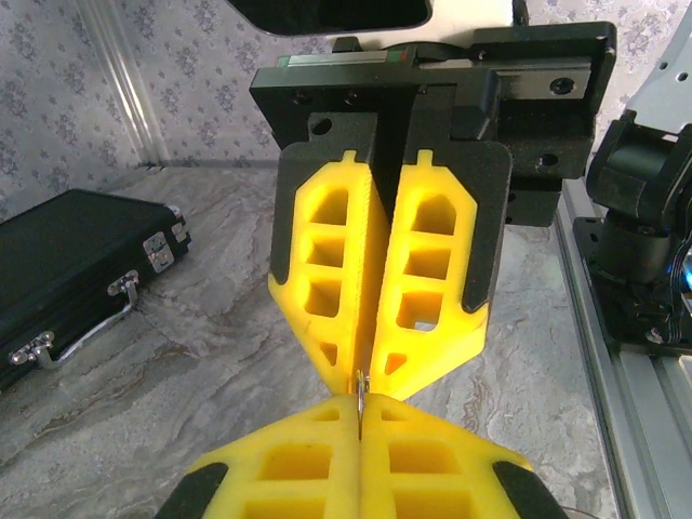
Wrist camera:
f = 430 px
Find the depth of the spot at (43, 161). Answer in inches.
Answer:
25.5 in or so.
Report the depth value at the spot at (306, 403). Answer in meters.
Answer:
The spot at (306, 403) sits about 0.332 m away.
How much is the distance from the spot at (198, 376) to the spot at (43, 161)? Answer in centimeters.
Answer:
They're about 51.2 cm apart.
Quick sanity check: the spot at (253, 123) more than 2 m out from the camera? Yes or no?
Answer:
no
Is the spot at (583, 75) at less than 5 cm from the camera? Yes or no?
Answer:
no
